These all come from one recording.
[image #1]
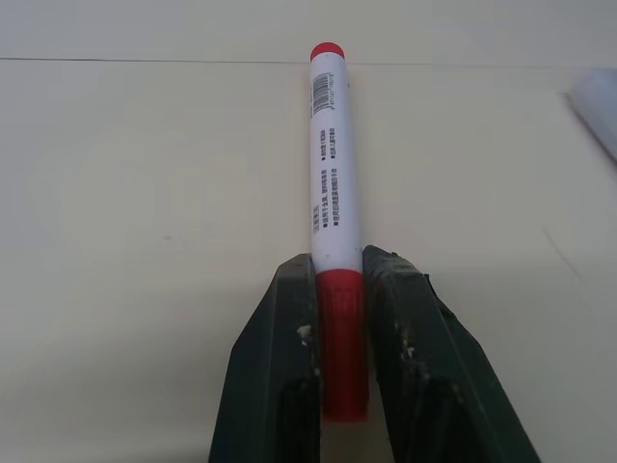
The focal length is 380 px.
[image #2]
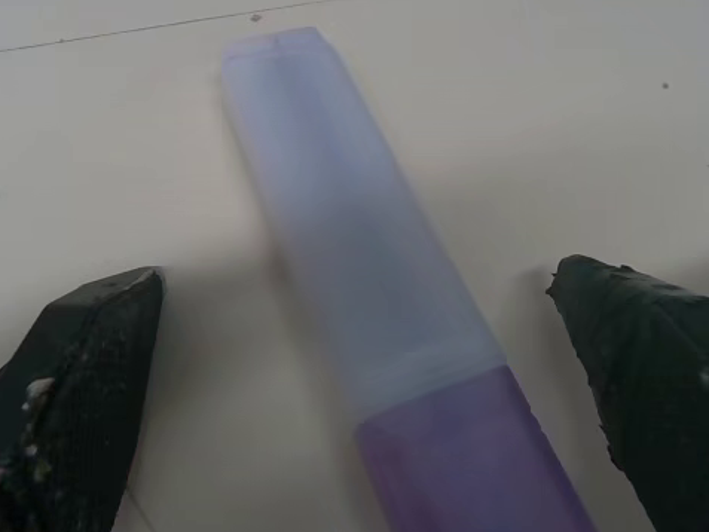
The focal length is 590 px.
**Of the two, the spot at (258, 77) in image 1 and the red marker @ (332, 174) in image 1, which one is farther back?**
The spot at (258, 77) in image 1

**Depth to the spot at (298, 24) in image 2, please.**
14.0 cm

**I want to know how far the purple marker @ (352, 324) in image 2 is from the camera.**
9.9 cm

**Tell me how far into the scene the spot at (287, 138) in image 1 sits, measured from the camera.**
13.5 cm

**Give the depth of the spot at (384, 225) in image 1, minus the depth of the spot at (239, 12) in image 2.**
-2.4 cm

